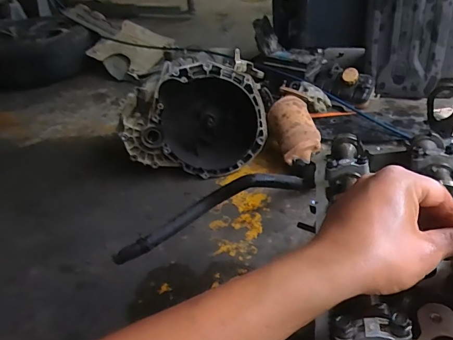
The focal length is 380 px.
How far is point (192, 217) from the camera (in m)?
0.600
